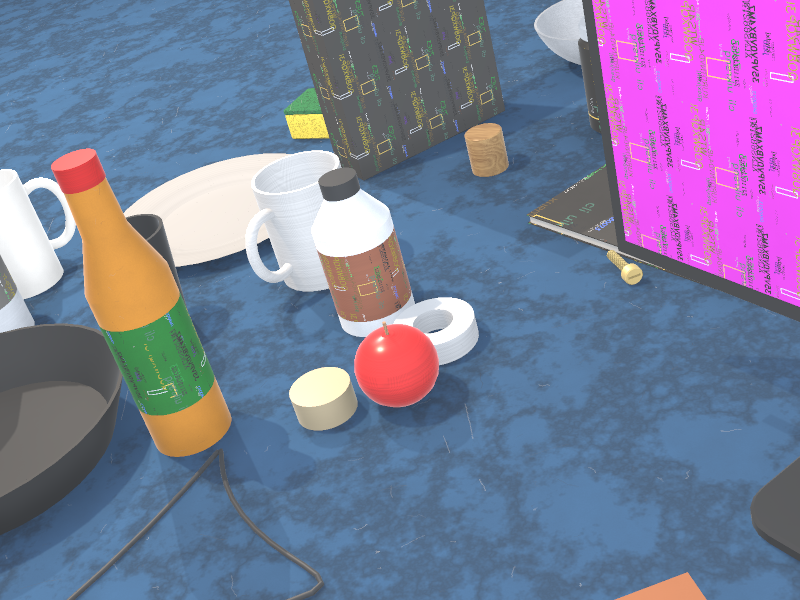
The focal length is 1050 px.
(1) Work out how far the cylinder @ (486, 150) is from the camera's viewpoint. [mm]
Solution: 1016 mm
(2) Work out how far the cap @ (323, 398) is from the camera's viewpoint. [mm]
Solution: 752 mm
(3) I want to know how far the spot at (30, 458) is from the camera. [mm]
Solution: 808 mm
(4) Okay, the spot at (148, 223) versus the bottle @ (142, 316): which one's closer to the camera?
Solution: The bottle @ (142, 316)
(5) i need the depth for the spot at (342, 98)
[mm]
Solution: 1044 mm
(6) Determine whether the spot at (232, 438) is positioned at a distance of less than 510 mm from the camera. (Y/N)
Solution: N
(7) distance from the cylinder @ (486, 150) to the cap @ (323, 398)? [mm]
Solution: 368 mm
(8) What's the straight distance from the bottle @ (142, 316) over to the spot at (56, 418)? [mm]
Solution: 193 mm
